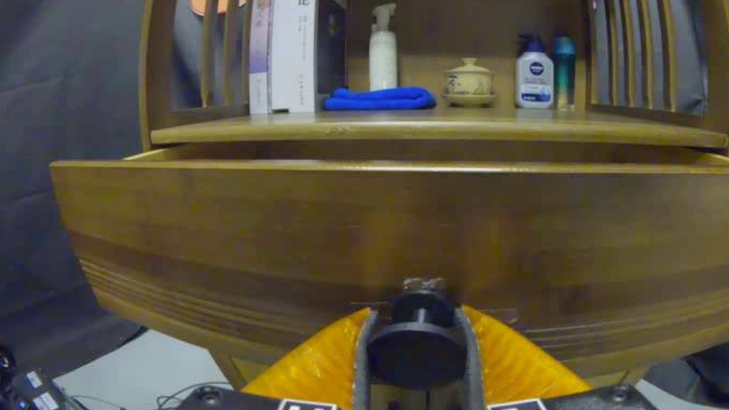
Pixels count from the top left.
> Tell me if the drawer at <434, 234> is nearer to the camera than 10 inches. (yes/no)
Yes.
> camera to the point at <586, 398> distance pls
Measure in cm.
Approx. 6 centimetres.
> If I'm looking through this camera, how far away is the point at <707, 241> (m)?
Approx. 0.11 metres.
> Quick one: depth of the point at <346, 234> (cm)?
Approx. 14 centimetres.
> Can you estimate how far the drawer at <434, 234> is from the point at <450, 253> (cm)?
Approx. 1 centimetre.
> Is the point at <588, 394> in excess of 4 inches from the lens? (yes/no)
No.
